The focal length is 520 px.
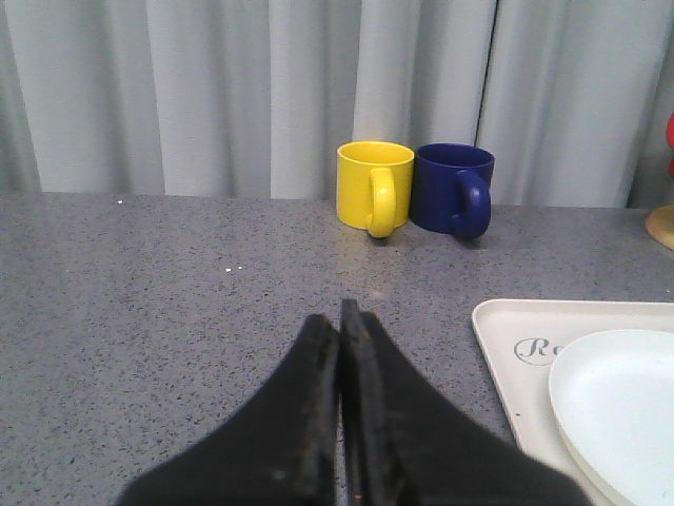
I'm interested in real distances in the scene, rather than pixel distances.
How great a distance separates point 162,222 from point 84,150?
0.525 ft

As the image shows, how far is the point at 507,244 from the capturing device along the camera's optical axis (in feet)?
1.87

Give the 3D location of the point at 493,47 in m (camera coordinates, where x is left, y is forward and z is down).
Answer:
(-0.174, 0.583, -0.204)

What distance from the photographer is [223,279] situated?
489 millimetres

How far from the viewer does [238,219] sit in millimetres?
614

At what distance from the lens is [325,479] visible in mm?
69

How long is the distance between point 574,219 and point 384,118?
0.26m

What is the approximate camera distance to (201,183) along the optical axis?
0.67 meters

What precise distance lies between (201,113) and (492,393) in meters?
0.46

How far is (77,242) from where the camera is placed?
1.806 feet

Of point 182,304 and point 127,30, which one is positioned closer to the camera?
point 182,304

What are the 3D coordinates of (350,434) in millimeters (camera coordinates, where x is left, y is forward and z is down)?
(-2, 101, 40)

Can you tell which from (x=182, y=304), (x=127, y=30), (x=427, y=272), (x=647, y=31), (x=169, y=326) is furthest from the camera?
(x=127, y=30)

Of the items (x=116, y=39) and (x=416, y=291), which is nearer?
(x=416, y=291)

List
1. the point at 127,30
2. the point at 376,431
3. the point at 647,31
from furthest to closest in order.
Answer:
the point at 127,30
the point at 647,31
the point at 376,431

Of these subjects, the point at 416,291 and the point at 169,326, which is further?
the point at 416,291

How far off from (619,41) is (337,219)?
0.37 m

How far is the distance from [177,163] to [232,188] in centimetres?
7.5

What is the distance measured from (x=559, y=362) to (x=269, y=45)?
0.46 meters

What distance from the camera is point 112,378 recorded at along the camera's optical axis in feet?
1.21

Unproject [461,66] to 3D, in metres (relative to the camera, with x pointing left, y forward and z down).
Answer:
(-0.141, 0.592, -0.185)

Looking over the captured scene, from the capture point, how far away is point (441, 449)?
65mm

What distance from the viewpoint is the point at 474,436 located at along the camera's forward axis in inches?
2.70
